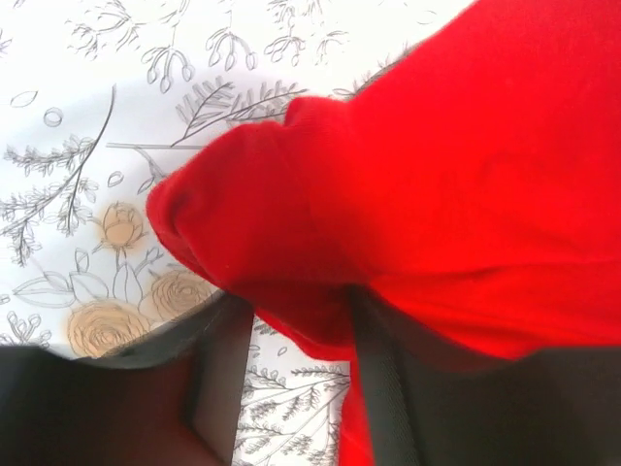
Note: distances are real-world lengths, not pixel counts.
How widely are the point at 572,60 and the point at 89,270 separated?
207 mm

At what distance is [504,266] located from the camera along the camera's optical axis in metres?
0.154

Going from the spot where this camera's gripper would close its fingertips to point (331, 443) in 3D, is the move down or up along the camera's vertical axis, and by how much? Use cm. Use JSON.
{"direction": "down", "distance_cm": 9.5}

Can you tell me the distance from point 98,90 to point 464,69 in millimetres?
133

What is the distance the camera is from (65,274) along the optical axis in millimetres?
164

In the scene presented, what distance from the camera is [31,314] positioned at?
0.556 ft

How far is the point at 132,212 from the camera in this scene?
155 millimetres

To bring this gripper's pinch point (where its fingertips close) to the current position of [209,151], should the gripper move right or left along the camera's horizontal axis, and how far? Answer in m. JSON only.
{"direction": "left", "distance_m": 0.031}

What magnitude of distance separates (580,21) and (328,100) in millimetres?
92

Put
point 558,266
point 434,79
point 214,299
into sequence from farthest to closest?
1. point 558,266
2. point 434,79
3. point 214,299

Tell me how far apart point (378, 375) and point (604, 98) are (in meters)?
0.138

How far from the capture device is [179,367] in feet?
0.207

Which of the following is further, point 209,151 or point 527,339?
point 527,339

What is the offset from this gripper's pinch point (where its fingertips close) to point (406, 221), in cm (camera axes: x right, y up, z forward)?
(4.2, 2.4, 0.0)

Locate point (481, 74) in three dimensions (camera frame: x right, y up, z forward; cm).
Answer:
(6.4, 5.8, 13.5)

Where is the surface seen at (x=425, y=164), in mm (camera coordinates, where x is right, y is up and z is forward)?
(47, 27, 144)

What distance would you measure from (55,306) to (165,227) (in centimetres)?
7.9

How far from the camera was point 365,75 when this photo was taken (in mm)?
141

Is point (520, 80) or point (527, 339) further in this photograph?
point (527, 339)

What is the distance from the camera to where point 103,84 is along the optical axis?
0.138 m

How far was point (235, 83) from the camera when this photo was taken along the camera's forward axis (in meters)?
0.140

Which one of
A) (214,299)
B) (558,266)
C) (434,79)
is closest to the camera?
(214,299)

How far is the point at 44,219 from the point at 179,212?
0.226 ft

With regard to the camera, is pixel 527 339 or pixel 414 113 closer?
pixel 414 113

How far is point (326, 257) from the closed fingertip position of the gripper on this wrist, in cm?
1.6

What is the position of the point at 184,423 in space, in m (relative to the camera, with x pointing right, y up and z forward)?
(-0.019, -0.031, 0.062)

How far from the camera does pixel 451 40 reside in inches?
5.29
